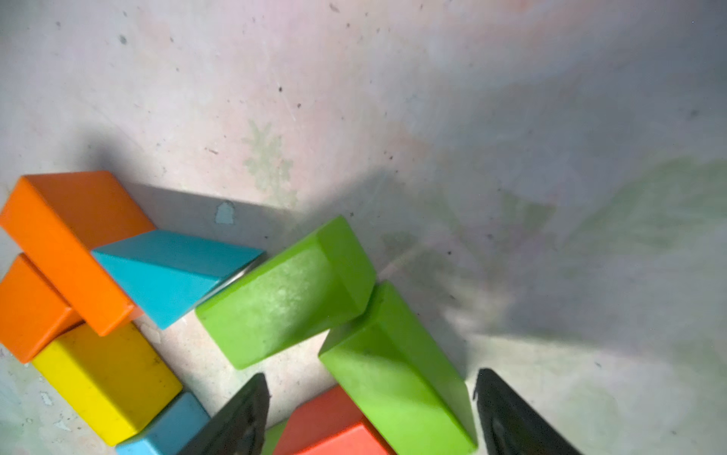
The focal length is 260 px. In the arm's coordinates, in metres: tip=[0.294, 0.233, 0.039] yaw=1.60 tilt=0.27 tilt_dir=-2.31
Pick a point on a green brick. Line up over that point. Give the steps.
Green brick: at (393, 378)
Where the gripper would land: (366, 378)
Gap right in the image ≈ 0.010 m
Gap up in the image ≈ 0.004 m
Image right, in the arm's axes = (cos(yaw), sin(yaw)) = (cos(1.60), sin(1.60)) = (-0.029, 1.000)
Image up, in the arm's axes = (-sin(yaw), cos(yaw)) = (-1.000, -0.029)
Move = gap right × image right + gap up × image up = 0.010 × (-0.029, 1.000) + 0.004 × (-1.000, -0.029) = (-0.004, 0.010) m
Goal = tip + move = (0.294, 0.233) + (-0.004, 0.010) = (0.290, 0.243) m
Length of the move = √((-0.004)² + 0.010²) = 0.011 m
Already lined up (within 0.02 m)? 0.011 < 0.02, so yes
